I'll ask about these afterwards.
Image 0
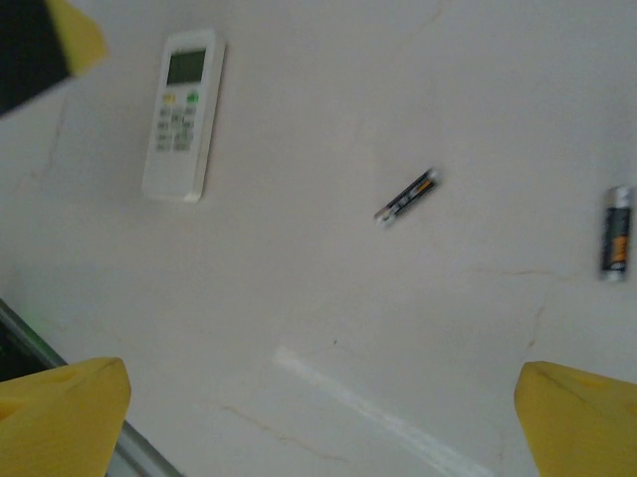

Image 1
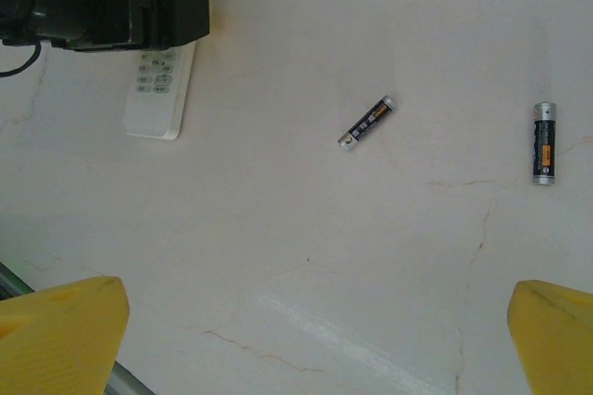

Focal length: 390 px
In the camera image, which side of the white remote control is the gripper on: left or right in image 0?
right

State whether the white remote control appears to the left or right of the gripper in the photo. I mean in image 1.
left

